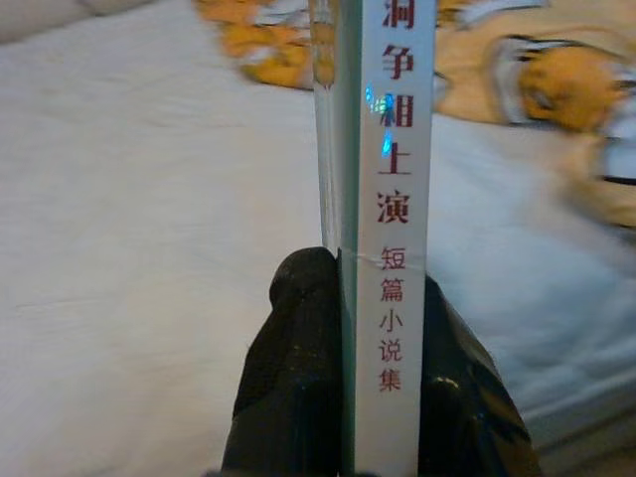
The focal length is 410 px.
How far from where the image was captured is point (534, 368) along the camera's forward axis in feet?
1.146

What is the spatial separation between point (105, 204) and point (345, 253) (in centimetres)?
48.5

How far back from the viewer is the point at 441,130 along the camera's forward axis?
45.6 centimetres

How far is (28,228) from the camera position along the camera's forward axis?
0.465 m

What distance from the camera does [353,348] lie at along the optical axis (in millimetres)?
61

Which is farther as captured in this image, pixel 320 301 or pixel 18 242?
pixel 18 242

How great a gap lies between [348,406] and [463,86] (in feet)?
1.493

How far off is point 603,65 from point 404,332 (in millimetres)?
445

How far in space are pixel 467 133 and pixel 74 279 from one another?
0.435 metres

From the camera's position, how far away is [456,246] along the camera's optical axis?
36.0 centimetres

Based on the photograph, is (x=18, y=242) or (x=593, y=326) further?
(x=18, y=242)

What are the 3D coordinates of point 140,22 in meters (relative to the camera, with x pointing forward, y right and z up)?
(0.936, -0.421, 0.508)

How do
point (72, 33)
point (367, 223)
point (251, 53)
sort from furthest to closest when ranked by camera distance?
point (72, 33), point (251, 53), point (367, 223)

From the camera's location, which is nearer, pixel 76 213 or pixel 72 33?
pixel 76 213

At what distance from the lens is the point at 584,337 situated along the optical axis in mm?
344

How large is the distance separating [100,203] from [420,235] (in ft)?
1.654

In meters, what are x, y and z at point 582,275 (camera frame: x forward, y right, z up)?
(0.342, 0.223, -0.030)

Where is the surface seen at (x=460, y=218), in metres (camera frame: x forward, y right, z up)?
(0.373, 0.129, 0.020)

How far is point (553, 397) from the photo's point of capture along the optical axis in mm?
357

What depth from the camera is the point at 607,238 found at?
1.115ft

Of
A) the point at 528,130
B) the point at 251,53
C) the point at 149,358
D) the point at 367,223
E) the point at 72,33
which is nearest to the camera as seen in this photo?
the point at 367,223

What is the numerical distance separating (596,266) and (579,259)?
0.014m

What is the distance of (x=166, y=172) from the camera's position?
19.77 inches
